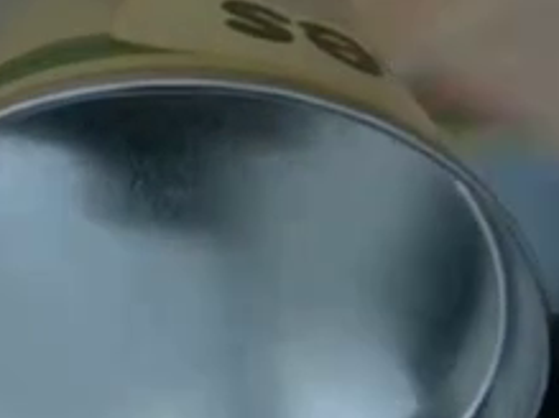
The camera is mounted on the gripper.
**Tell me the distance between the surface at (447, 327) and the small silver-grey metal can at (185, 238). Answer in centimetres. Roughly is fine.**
3 cm

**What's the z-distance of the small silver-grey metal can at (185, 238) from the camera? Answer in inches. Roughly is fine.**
3 in

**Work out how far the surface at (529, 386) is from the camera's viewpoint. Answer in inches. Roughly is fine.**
3 in

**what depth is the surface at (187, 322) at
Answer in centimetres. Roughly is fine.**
8 cm

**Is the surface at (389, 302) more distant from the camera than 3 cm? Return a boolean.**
true

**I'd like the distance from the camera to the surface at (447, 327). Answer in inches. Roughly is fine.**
3 in

